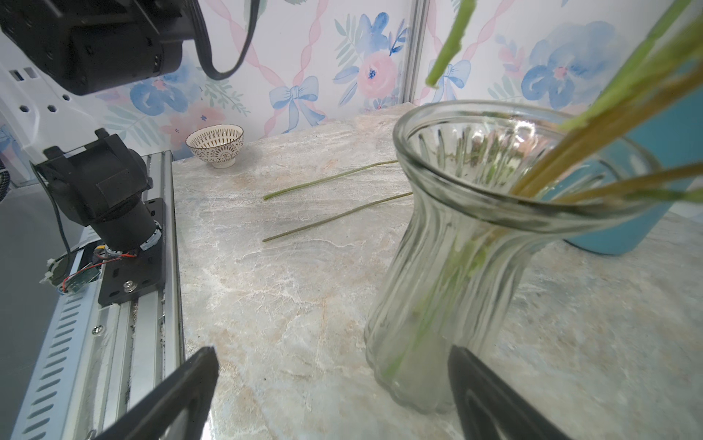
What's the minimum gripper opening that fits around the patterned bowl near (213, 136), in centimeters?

Maybe 11.5 cm.

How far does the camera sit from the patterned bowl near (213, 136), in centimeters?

Roughly 55.0 cm from the viewpoint.

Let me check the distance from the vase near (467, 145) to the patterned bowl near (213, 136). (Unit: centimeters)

Roughly 54.7 cm in a straight line.

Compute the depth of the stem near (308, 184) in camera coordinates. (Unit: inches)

The camera is 18.8 in from the stem near (308, 184).

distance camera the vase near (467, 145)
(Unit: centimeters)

I'd estimate 14.7 cm.

